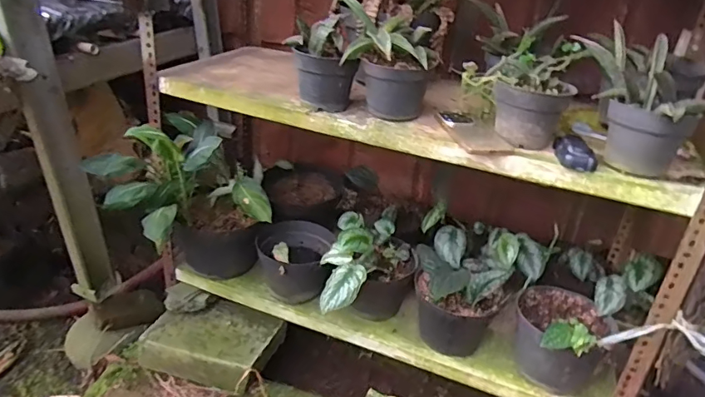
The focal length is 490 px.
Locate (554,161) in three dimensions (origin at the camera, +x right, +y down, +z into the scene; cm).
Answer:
(30.5, -5.6, 73.0)

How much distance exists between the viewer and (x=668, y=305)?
0.74 m

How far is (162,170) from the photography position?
102.8 cm

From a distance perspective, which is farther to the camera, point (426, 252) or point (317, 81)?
point (426, 252)

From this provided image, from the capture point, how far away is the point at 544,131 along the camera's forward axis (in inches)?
30.06

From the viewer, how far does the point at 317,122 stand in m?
0.84

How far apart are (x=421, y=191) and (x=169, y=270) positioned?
70.7cm

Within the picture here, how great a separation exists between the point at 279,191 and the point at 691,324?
2.775ft

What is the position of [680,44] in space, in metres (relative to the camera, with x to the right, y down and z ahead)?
(0.630, -0.296, 0.916)

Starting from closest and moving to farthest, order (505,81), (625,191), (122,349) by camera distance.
(625,191) < (505,81) < (122,349)

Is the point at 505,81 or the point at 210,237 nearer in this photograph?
the point at 505,81

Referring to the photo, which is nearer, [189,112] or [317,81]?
[317,81]

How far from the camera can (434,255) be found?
3.446 feet

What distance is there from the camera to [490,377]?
0.94m

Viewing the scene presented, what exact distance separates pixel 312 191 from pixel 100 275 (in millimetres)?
654

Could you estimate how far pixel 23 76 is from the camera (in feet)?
2.88

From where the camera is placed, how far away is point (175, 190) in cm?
96.9

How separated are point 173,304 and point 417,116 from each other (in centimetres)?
70.0

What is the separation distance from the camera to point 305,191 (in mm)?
1228

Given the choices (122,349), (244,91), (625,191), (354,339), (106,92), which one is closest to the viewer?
(625,191)

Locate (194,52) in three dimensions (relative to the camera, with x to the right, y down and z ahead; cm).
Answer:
(-45.4, -42.4, 139.0)

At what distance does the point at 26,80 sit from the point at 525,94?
88.5 centimetres

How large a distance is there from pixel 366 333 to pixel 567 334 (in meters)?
0.40
